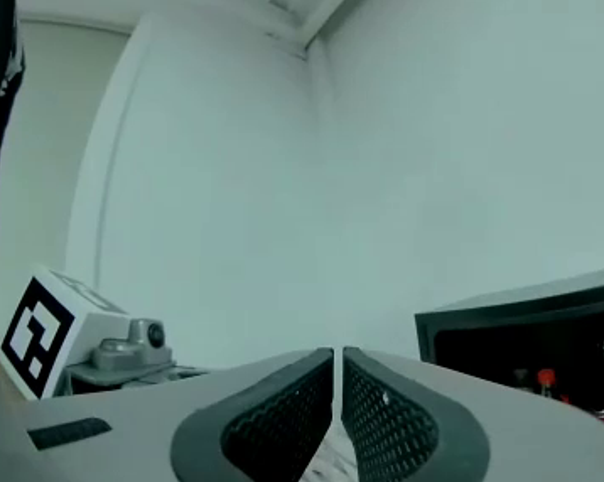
Need to know if the fridge near x=554, y=342 is further from the camera than point x=485, y=248.
no
Quick one: depth of point x=240, y=174 in cm? Number only.
100.1
Estimate how far from the lens point x=194, y=265 is. Report lengths in cm. Number only.
83.8
i need the depth for point x=188, y=198
Report lengths in cm. Number only.
88.0
